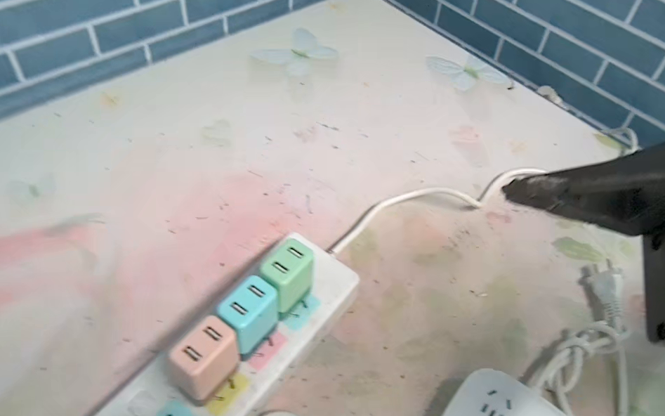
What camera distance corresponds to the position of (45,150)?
523 mm

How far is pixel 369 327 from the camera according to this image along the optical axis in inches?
16.11

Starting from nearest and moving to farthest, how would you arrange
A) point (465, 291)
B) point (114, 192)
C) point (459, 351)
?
point (459, 351), point (465, 291), point (114, 192)

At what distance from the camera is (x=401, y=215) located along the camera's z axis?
50.4 cm

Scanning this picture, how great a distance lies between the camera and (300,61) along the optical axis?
68.3cm

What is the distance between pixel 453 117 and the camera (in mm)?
630

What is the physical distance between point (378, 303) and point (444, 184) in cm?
17.8

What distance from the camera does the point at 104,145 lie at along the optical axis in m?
0.537

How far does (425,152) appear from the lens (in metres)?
0.576

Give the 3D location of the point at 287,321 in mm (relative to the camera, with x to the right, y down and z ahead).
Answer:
(-36, 87, 371)

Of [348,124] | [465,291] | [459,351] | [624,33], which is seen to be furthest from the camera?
[624,33]

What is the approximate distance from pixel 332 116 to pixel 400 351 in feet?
1.017

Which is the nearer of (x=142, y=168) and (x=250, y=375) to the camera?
(x=250, y=375)

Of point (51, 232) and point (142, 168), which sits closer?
point (51, 232)

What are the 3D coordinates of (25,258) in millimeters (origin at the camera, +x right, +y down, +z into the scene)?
(-278, 45, 430)

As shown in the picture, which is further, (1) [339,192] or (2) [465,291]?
(1) [339,192]

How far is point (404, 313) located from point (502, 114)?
0.341 m

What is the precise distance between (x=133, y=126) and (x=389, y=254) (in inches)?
12.91

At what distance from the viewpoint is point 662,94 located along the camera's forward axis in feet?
2.075

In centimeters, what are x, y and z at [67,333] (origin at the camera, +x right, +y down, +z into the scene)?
(-21.9, 9.8, 38.5)

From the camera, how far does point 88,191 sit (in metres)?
0.490

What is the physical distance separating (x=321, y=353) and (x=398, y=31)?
1.755ft

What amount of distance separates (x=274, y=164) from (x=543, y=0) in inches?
18.13
